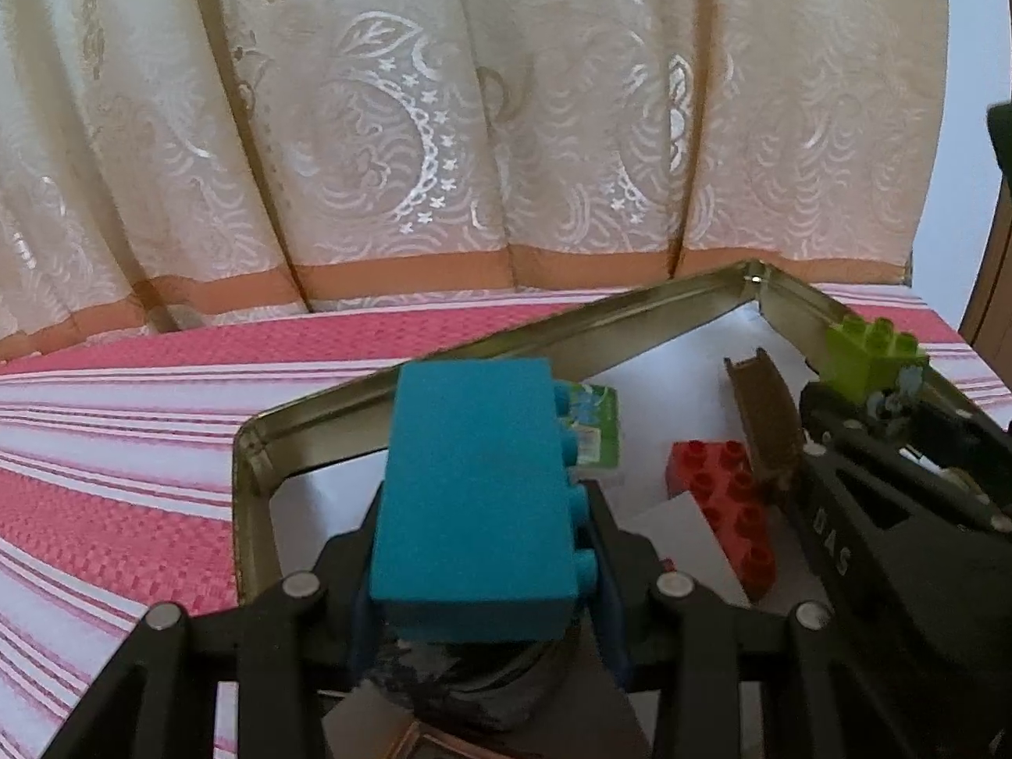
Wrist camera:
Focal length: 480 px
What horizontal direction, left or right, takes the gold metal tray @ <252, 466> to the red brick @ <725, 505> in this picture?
Right
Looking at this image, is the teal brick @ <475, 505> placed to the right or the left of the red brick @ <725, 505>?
Left
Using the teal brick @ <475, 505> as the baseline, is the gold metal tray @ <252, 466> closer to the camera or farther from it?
Farther
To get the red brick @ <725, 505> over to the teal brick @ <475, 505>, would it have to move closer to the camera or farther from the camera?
Closer
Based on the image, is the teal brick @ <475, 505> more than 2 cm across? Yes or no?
Yes
